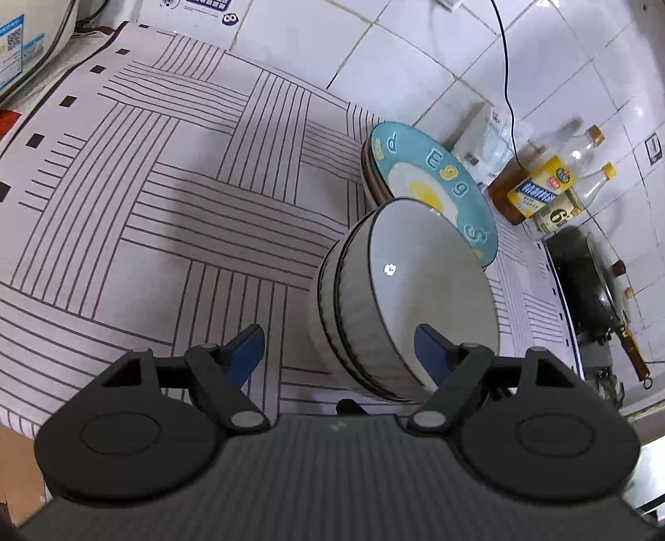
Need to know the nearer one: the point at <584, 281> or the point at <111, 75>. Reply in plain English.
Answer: In this photo, of the point at <584, 281> and the point at <111, 75>, the one closer to the camera is the point at <111, 75>.
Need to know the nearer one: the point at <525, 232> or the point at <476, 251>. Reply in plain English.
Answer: In this photo, of the point at <525, 232> and the point at <476, 251>, the one closer to the camera is the point at <476, 251>.
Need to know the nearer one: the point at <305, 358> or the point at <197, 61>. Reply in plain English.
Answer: In this photo, of the point at <305, 358> and the point at <197, 61>, the one closer to the camera is the point at <305, 358>.
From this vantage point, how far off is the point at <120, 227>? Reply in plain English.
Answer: From where the picture was taken, the point at <120, 227> is about 0.181 m away.
